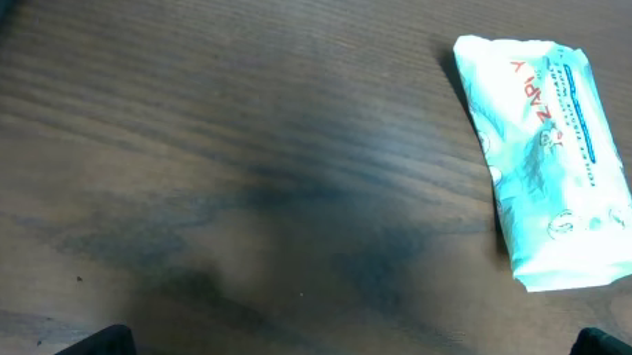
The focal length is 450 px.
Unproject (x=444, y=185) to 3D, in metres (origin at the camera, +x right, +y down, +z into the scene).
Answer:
(0.060, 0.004, 0.207)

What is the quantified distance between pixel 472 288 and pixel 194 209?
0.124m

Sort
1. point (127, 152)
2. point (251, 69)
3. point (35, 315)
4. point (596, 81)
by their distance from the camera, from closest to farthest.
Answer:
point (35, 315) → point (127, 152) → point (251, 69) → point (596, 81)

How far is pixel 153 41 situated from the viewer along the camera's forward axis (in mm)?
208

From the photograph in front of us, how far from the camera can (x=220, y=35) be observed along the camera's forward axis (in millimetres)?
215

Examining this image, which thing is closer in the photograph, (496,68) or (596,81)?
(496,68)

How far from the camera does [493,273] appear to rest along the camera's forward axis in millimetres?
196

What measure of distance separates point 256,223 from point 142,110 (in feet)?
0.225

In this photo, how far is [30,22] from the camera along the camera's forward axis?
0.661 feet

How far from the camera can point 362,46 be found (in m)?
0.227

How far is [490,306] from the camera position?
0.624 feet

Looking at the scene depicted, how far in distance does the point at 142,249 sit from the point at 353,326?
0.088 m

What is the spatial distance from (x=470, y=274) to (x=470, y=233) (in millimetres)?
19

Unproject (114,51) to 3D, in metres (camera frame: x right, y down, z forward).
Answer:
(-0.087, -0.055, 0.203)

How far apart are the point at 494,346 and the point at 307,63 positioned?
0.154 m

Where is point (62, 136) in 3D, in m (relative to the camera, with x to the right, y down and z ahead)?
(-0.101, -0.016, 0.186)

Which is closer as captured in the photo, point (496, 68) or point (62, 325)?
point (62, 325)

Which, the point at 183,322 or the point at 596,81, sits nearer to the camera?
the point at 183,322

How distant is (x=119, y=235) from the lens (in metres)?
0.176

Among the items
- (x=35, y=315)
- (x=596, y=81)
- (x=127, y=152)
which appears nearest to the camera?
(x=35, y=315)

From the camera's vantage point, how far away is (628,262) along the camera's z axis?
0.181 metres

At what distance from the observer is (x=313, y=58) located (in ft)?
0.719

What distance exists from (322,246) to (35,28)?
15.4cm
